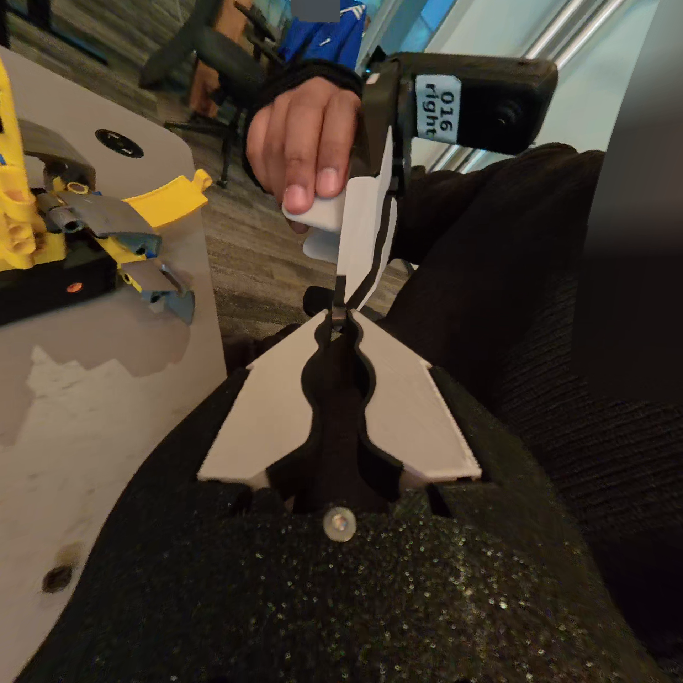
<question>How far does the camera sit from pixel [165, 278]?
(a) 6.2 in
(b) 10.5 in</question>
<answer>(a) 6.2 in</answer>
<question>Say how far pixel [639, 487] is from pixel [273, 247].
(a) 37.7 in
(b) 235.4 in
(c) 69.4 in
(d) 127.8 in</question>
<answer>(c) 69.4 in</answer>
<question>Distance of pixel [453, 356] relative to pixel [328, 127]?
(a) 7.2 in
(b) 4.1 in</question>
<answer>(a) 7.2 in</answer>
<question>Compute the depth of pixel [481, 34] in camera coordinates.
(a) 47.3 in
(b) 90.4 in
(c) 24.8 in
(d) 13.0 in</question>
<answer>(b) 90.4 in</answer>
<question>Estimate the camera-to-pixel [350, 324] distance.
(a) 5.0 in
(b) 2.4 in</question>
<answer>(a) 5.0 in</answer>
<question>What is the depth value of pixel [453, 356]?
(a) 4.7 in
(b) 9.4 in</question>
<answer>(b) 9.4 in</answer>
